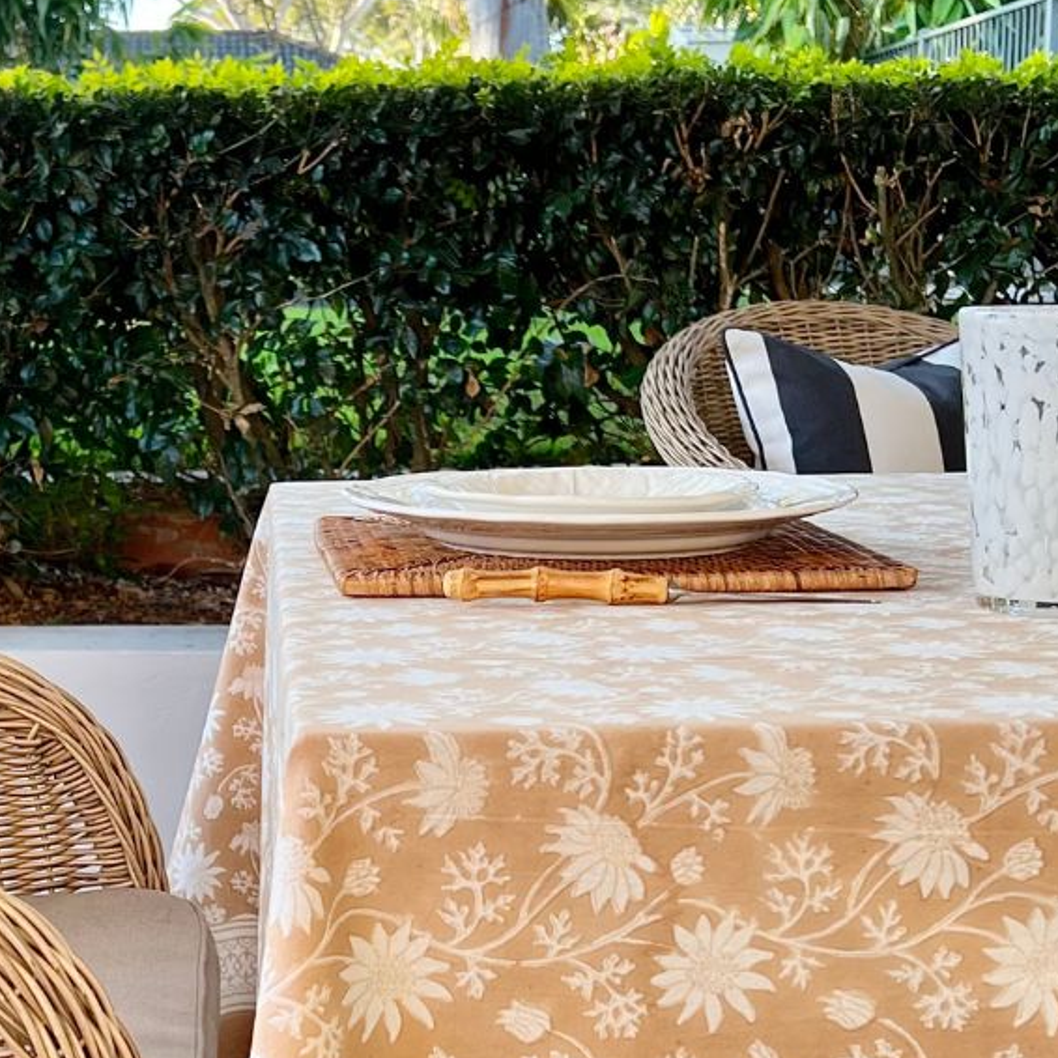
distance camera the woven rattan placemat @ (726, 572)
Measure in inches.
78.4 in.
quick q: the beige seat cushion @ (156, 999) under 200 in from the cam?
Yep.
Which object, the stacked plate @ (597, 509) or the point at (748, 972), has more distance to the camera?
The stacked plate @ (597, 509).
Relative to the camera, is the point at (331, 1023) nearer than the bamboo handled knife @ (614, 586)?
Yep.
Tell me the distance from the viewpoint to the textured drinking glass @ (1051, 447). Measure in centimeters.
187.6 cm.
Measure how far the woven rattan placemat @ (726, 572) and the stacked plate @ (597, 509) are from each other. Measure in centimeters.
9.6 cm.
